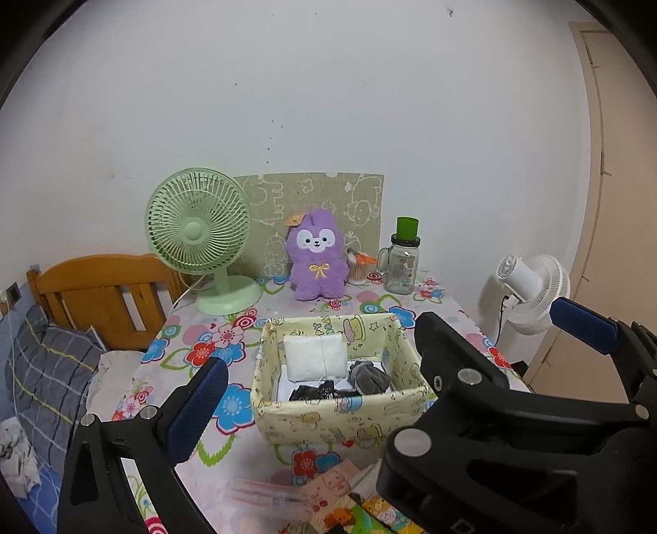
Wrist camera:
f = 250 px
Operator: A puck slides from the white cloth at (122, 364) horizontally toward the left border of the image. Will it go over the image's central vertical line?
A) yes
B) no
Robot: B
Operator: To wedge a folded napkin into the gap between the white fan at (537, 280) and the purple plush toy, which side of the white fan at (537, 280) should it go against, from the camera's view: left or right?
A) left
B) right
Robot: A
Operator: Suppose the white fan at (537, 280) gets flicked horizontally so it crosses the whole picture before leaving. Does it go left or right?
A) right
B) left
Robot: B
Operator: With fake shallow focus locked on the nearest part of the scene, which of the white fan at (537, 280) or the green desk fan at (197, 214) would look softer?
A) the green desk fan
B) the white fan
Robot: B
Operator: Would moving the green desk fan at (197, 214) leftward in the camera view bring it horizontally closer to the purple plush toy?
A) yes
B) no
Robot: B
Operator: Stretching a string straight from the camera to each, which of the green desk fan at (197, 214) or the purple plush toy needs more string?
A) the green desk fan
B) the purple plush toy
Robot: B
